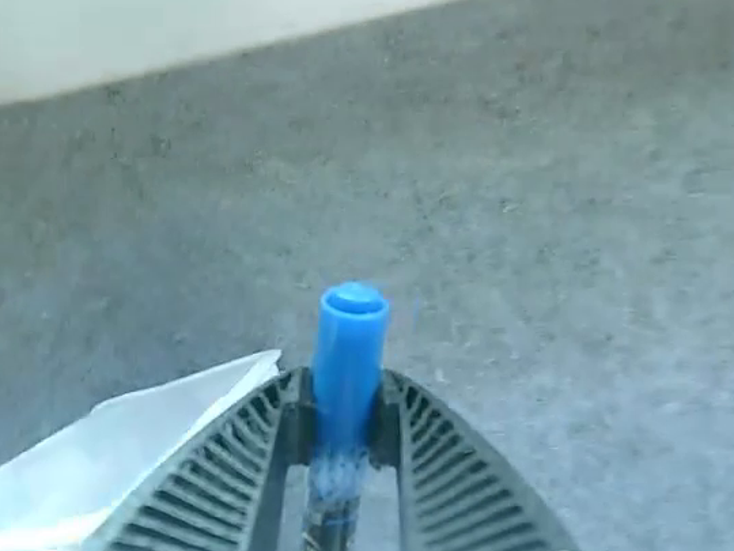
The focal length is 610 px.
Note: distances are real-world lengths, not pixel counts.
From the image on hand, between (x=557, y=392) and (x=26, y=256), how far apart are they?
369mm

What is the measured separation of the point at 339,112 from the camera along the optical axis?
41.5 centimetres

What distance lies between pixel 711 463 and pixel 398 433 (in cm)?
25.4

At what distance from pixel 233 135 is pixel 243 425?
0.349m

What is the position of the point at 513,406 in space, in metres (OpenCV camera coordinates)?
(0.079, 0.070, 0.330)

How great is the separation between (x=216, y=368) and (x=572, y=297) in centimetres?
21.4

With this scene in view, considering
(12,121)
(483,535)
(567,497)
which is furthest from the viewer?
(12,121)

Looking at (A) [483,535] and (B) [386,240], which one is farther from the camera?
(B) [386,240]

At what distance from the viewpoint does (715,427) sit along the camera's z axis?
304 mm

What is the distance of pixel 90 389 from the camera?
39.5 centimetres

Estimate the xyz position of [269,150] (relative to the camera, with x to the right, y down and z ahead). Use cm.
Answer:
(-6.6, -8.6, 41.9)

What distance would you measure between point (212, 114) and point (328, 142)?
93mm

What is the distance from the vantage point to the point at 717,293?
32.3 centimetres

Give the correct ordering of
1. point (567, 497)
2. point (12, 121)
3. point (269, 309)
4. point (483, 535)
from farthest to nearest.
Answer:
1. point (12, 121)
2. point (269, 309)
3. point (567, 497)
4. point (483, 535)

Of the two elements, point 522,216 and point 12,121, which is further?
point 12,121

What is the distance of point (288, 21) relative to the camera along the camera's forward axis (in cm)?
43.2

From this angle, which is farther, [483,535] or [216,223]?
[216,223]

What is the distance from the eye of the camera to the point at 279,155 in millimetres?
416

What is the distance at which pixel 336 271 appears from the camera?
0.380 metres

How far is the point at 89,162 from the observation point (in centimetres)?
45.4

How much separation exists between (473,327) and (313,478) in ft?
0.755

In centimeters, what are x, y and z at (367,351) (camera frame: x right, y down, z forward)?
(0.0, 1.5, 12.0)

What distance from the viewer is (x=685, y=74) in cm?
36.4
